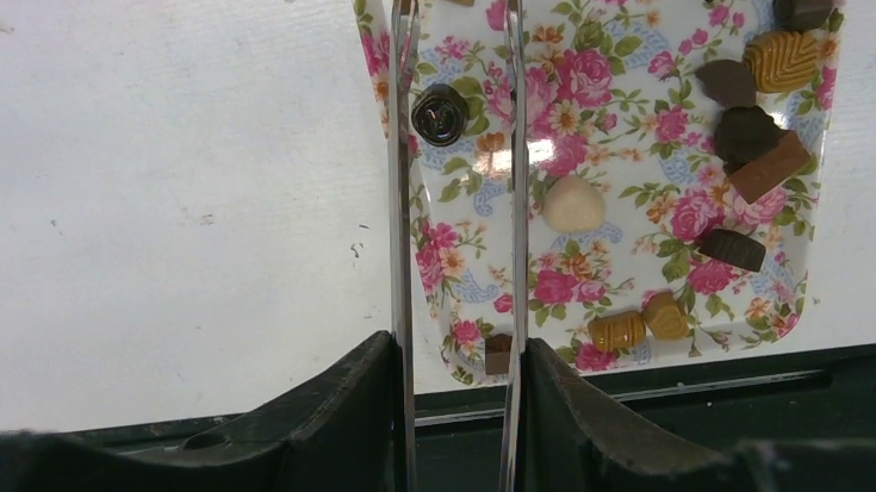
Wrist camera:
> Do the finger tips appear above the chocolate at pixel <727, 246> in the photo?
no
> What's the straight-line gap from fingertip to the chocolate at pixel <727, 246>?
18.9 cm
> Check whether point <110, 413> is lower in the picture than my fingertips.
yes
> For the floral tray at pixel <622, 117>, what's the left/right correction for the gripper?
right by 7.6 cm
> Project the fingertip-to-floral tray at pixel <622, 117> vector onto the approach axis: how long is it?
14.9 cm
